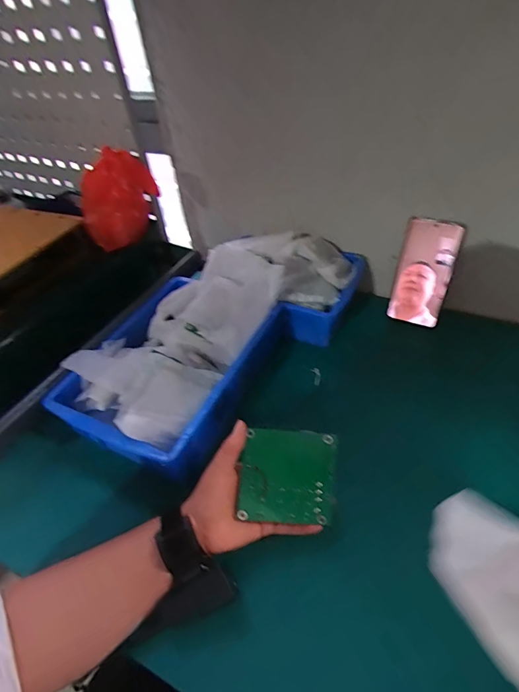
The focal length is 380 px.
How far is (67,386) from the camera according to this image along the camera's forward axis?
0.484 meters

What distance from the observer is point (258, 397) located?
0.534 meters

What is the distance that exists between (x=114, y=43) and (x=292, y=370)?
19.56 inches

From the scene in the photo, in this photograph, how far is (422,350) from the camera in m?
0.577

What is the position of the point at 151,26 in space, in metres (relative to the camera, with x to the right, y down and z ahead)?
(-0.151, -0.446, 0.531)

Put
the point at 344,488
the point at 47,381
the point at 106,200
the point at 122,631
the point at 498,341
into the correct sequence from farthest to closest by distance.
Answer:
1. the point at 106,200
2. the point at 498,341
3. the point at 47,381
4. the point at 344,488
5. the point at 122,631

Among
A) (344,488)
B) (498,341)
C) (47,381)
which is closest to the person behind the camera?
(344,488)

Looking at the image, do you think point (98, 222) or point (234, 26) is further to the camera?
point (234, 26)

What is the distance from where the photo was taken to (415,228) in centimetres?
56.8

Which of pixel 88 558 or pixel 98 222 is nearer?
pixel 88 558

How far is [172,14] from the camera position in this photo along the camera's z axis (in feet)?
1.721

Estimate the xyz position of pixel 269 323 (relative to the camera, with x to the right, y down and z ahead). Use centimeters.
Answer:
(1.5, -3.1, 53.9)

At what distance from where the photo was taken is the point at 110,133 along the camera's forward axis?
609 mm

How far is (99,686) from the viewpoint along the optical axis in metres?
0.514

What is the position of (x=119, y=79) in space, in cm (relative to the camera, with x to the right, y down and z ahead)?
(-19.8, -37.7, 53.8)

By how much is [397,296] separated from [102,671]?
691 millimetres

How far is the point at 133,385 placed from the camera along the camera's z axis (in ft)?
1.436

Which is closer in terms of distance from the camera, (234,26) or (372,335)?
(372,335)

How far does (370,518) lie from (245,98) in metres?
0.587

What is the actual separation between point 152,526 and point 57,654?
12.0 cm

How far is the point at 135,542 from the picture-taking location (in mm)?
363

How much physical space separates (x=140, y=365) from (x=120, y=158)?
354mm

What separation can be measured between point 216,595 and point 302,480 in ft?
0.424
